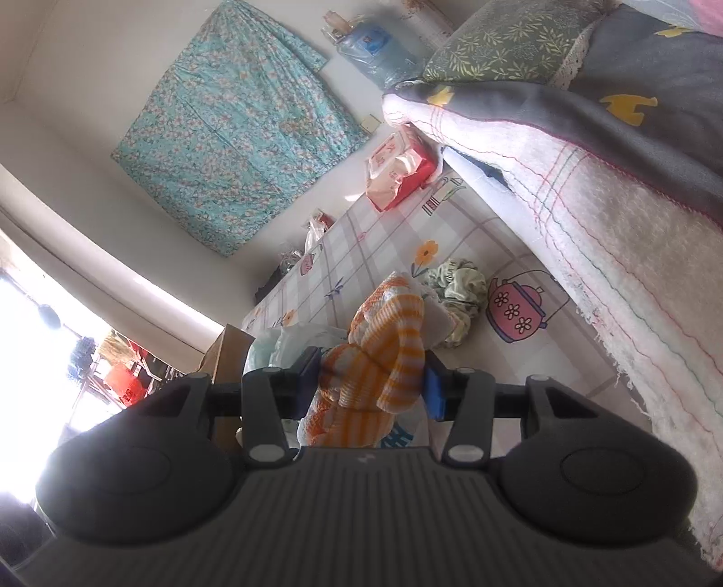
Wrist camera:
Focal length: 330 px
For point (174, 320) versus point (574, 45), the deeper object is point (174, 320).
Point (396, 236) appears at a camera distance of 0.501 m.
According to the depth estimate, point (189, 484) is 0.043 m from the camera.
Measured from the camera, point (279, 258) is 2.304 m away.
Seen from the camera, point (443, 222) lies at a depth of 0.423 m.
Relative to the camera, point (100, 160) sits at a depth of 1.692 m.
